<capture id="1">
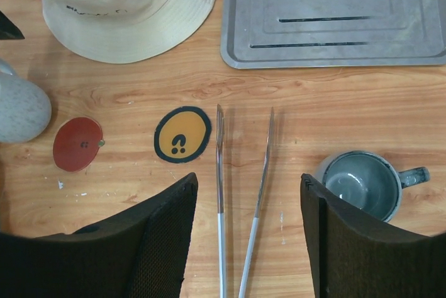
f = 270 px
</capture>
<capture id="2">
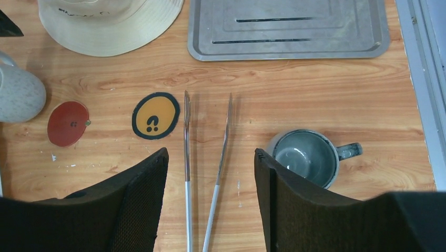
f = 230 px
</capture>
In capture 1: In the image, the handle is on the right.
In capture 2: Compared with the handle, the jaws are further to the left in the image.
